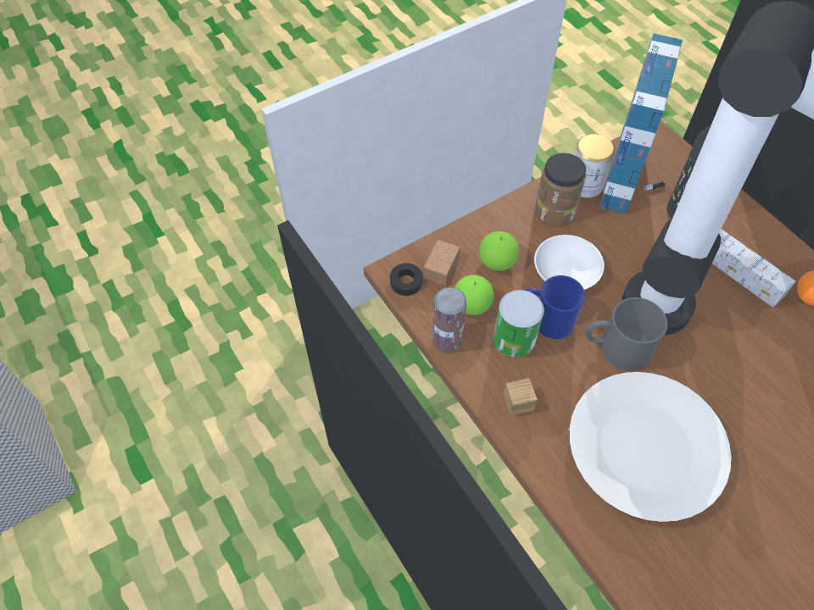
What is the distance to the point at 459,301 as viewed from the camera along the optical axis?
122.6 cm

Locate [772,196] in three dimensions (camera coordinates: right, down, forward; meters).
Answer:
(0.809, -0.240, 1.672)

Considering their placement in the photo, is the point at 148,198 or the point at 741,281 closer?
the point at 741,281

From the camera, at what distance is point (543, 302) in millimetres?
1284

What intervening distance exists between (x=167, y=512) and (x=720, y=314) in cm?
137.7

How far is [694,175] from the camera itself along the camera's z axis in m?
1.082

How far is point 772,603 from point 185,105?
2367mm

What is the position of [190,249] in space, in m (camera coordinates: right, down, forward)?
(-0.673, -0.172, 2.342)

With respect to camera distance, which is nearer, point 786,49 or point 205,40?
point 786,49

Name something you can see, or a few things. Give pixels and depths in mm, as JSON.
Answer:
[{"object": "mug", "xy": [635, 326], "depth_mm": 1341}, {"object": "bowl", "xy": [570, 259], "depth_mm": 1432}]

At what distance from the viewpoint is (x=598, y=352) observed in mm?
1327

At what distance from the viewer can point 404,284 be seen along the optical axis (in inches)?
54.49

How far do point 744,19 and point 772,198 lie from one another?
0.396m

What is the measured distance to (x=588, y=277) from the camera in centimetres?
140.5

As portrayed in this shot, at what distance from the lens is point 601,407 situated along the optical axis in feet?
4.125

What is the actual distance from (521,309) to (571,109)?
1.639 m

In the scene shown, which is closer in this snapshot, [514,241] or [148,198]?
[514,241]

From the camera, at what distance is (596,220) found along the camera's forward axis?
4.883ft
